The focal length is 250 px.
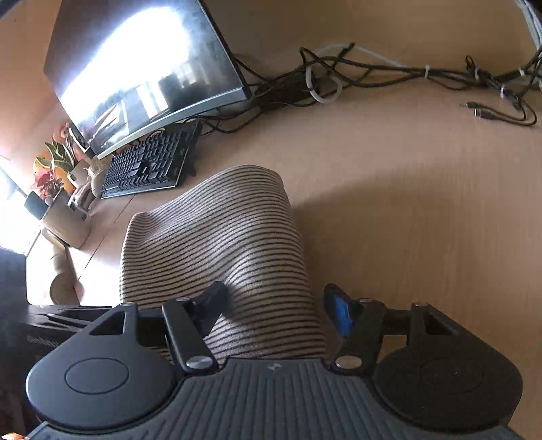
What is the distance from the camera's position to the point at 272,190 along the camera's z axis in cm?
15.9

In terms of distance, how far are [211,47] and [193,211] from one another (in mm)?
198

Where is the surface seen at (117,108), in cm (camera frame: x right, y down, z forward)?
(-32.6, -24.5, 41.5)

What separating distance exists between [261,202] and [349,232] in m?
0.09

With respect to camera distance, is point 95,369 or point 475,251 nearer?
point 95,369

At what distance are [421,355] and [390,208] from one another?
0.525ft

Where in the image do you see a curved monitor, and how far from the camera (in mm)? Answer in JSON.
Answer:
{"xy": [142, 67], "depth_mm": 296}

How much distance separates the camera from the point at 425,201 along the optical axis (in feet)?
0.59

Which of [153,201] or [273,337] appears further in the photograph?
[153,201]

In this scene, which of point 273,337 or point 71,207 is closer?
point 273,337

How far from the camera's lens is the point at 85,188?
0.70 m

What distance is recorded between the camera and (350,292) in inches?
6.60

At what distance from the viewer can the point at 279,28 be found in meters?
0.34

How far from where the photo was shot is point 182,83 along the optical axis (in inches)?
11.56

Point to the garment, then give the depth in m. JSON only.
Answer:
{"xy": [220, 243], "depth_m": 0.143}

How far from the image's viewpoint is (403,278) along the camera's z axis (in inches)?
6.09

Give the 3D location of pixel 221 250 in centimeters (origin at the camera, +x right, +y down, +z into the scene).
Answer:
(-2.8, 1.5, 14.0)

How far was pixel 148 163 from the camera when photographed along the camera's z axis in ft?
1.52

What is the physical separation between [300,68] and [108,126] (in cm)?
47.1
